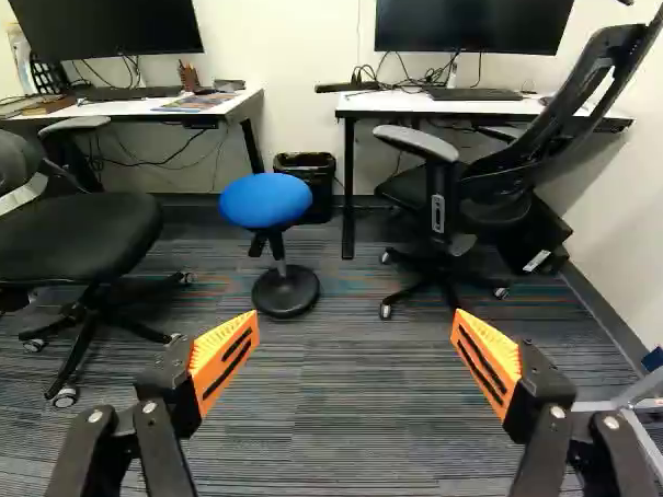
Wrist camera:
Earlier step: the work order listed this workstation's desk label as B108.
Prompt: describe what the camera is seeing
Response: An office area with two desks holding monitors, black office chairs, a small round stool and a trash bin on striped carpet, with the gripper's orange fingers in front.

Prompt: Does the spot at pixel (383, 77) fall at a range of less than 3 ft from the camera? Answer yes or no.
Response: No.

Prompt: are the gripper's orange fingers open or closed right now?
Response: open

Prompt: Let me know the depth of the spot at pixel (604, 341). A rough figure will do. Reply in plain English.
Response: It's 3 ft away.

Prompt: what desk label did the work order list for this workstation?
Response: The work order listed the desk label as B108.

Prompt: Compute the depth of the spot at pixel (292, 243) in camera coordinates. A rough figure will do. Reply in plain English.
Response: Estimated at 5 ft.

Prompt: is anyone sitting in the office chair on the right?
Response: no, it's empty

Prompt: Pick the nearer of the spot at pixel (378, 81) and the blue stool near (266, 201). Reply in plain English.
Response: That would be the blue stool near (266, 201).

